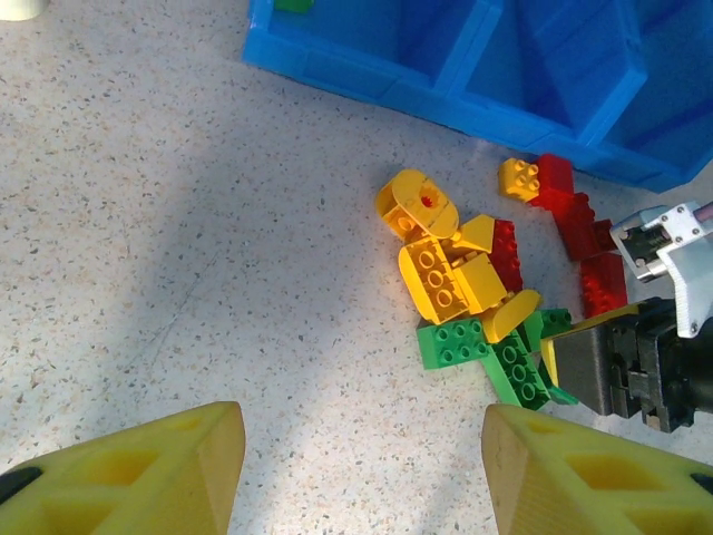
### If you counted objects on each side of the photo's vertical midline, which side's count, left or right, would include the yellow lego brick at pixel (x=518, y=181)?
right

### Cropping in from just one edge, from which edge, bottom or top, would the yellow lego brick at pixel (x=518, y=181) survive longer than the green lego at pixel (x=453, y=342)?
bottom

